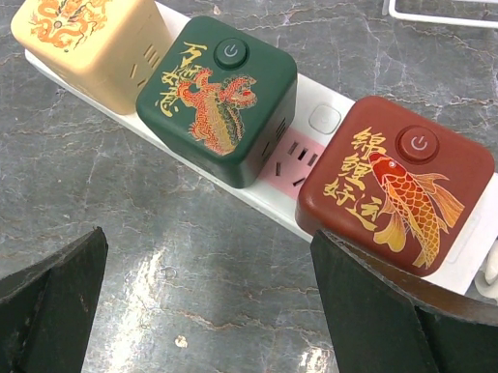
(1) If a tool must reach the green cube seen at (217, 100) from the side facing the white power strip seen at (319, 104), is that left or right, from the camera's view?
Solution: right
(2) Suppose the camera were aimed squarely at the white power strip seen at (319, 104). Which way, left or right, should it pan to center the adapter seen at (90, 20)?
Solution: left
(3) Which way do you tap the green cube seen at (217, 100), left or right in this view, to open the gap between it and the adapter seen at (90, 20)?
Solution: right
